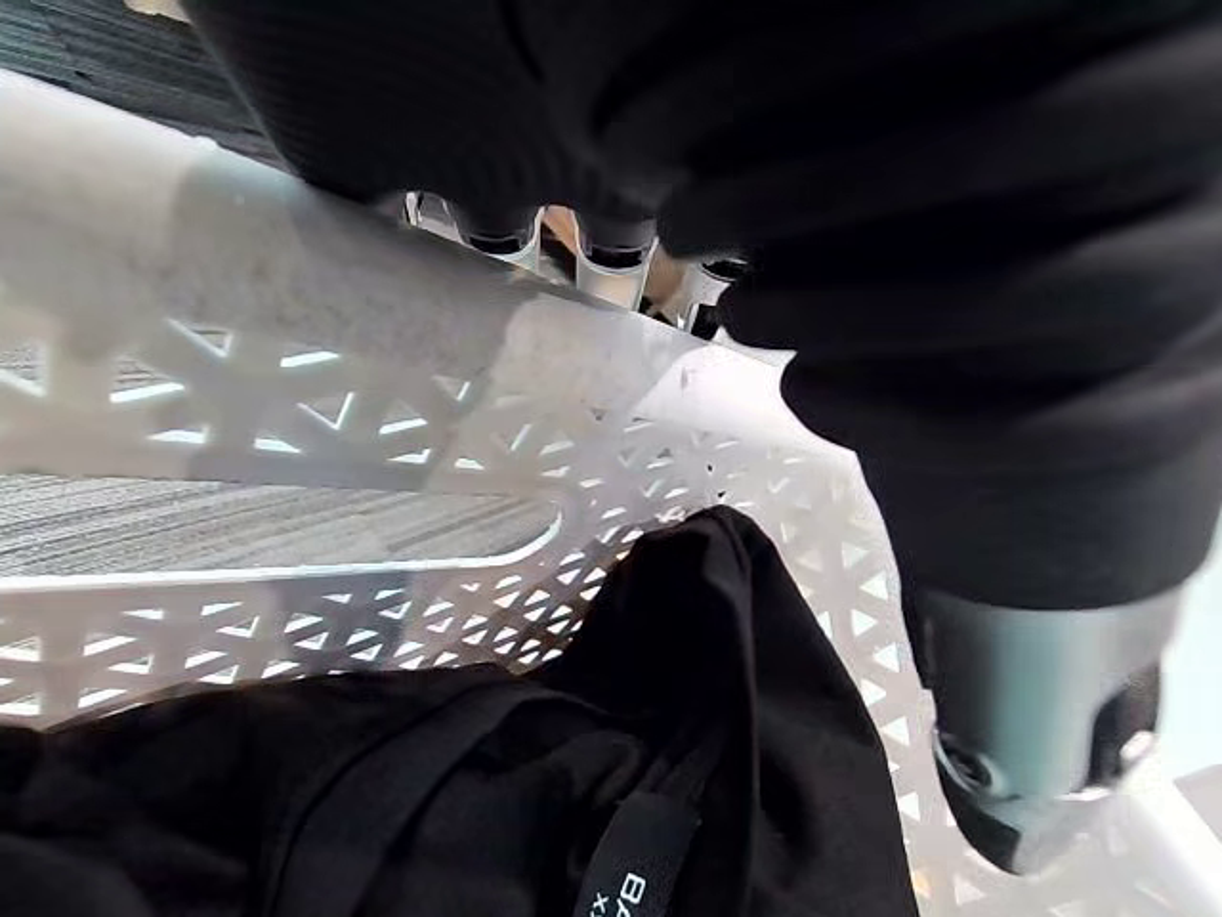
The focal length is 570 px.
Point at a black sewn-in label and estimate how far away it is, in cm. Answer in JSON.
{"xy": [642, 849], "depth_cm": 13.7}
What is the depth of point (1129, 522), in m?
0.063
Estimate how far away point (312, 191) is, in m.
0.073
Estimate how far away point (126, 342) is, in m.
0.073
